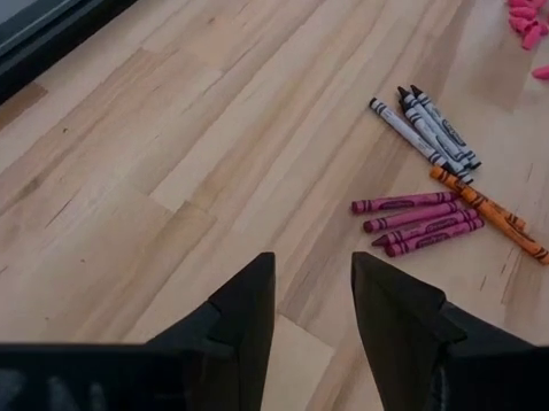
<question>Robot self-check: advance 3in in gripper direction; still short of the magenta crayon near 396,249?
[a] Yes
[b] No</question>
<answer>a</answer>
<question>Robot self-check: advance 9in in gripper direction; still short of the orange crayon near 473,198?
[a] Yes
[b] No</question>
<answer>b</answer>
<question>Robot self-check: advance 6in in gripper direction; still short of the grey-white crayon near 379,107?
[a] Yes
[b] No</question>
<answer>a</answer>
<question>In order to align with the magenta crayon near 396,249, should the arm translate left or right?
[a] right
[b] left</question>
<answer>a</answer>
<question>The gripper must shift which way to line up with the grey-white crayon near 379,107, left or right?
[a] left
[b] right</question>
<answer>b</answer>
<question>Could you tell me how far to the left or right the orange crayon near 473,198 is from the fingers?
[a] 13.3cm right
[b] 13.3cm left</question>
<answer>a</answer>
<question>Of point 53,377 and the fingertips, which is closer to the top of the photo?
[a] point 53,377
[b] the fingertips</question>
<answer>b</answer>
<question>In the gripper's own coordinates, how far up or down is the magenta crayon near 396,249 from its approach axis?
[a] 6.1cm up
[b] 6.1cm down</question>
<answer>b</answer>
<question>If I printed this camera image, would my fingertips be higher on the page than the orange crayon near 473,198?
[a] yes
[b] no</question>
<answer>b</answer>
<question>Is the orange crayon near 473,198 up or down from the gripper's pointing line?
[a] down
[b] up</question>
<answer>a</answer>
